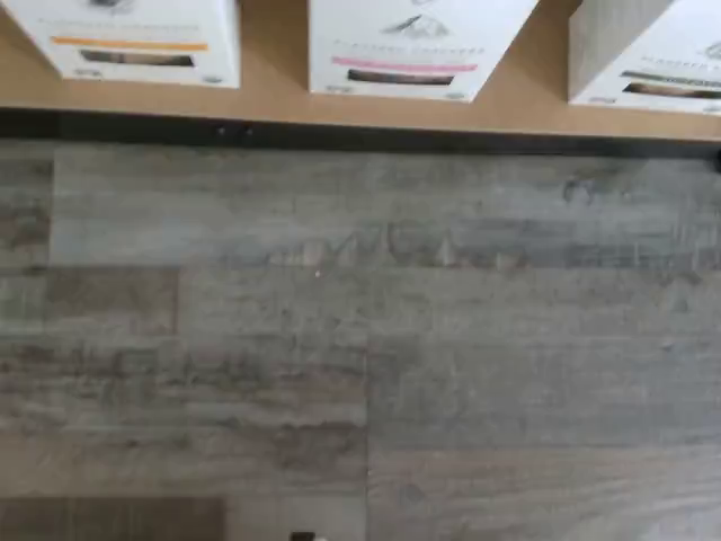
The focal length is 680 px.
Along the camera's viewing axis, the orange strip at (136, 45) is four hundred seventeen millimetres out.
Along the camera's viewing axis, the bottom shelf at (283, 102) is four hundred eighty-six millimetres out.
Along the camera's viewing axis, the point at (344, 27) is three hundred eighty-three millimetres out.
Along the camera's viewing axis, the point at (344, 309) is five hundred forty-one millimetres out.
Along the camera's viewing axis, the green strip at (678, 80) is four hundred forty-nine millimetres out.
